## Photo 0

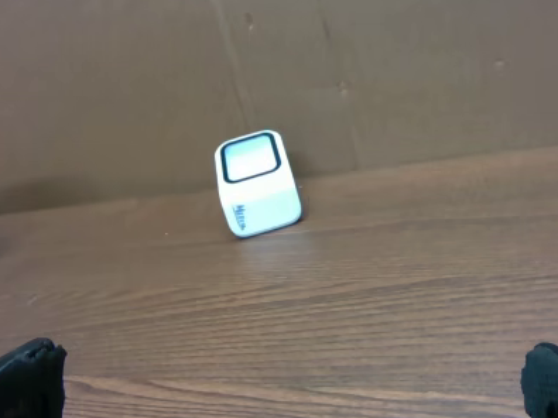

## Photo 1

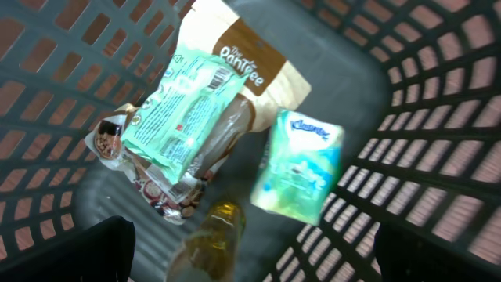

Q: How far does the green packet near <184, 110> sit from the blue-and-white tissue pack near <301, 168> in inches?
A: 5
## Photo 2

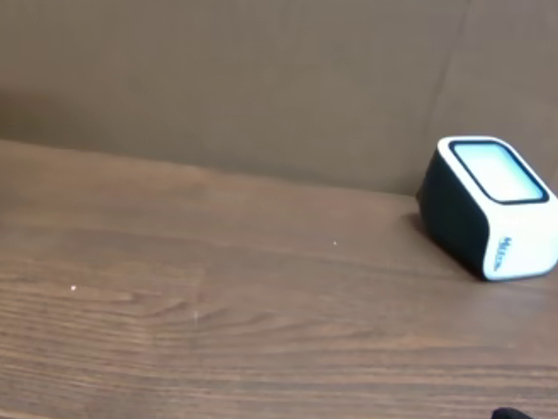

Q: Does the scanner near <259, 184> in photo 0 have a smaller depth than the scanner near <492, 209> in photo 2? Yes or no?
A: No
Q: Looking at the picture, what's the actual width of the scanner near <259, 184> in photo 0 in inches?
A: 4
